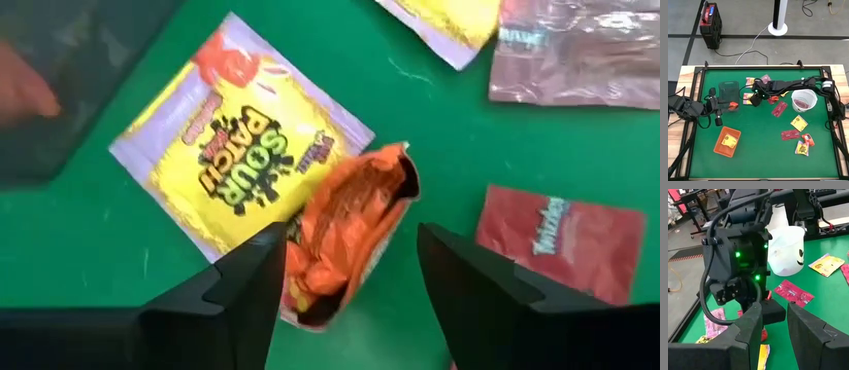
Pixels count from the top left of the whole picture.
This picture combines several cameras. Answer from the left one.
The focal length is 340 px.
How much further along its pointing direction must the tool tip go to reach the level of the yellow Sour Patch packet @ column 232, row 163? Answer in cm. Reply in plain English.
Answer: Looking down the gripper's axis, the fingertips are behind the yellow Sour Patch packet @ column 232, row 163 by 4 centimeters.
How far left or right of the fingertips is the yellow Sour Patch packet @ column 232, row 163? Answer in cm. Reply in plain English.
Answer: The side offset from the fingertips to the yellow Sour Patch packet @ column 232, row 163 works out to 5 centimeters left.
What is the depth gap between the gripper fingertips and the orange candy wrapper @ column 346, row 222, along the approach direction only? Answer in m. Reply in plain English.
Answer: The fingertips would draw level with the orange candy wrapper @ column 346, row 222 after a forward move of 0.02 meters.
